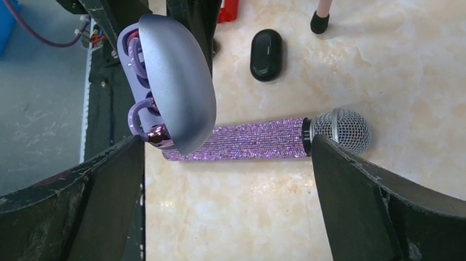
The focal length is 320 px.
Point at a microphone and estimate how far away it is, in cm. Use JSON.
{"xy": [278, 138], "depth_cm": 31.8}
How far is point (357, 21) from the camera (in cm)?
35.8
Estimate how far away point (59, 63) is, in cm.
60.7
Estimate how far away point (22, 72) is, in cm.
66.3
